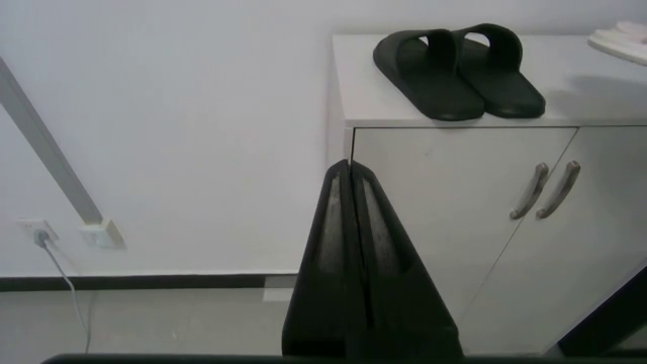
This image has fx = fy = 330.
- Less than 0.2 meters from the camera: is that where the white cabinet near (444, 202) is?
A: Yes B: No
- B
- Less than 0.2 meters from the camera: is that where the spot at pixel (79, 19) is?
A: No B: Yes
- A
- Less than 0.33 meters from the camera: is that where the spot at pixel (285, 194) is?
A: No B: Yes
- A
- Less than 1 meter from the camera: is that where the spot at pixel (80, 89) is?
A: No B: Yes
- B
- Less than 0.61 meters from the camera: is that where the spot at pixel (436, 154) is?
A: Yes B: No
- A
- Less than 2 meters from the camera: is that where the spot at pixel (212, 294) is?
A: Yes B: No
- A
